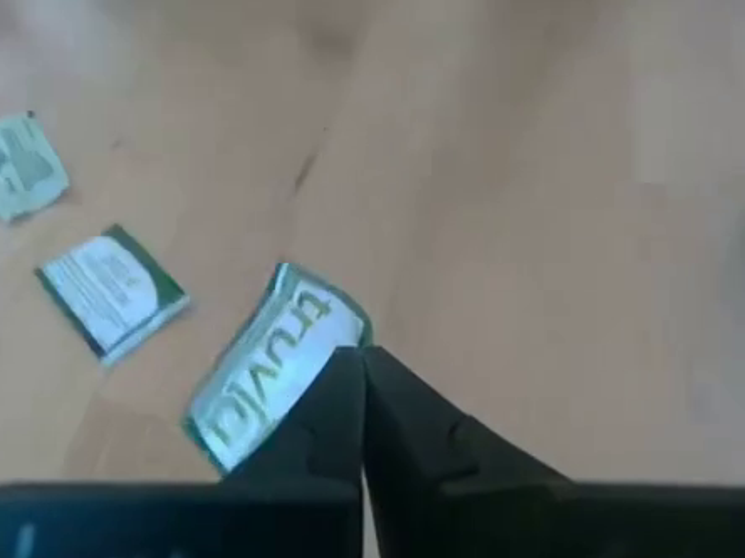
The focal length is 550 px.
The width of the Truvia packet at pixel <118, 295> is 3.9 cm.
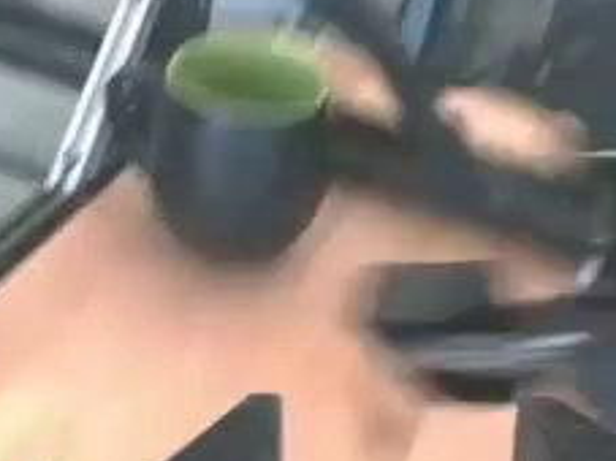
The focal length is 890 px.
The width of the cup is 9.5 cm.
